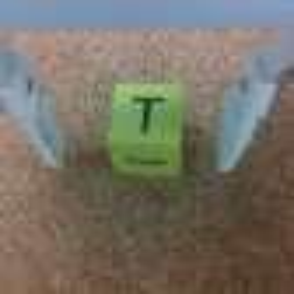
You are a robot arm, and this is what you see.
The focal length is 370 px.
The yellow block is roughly 3 cm across.
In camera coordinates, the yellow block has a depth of 17 cm.
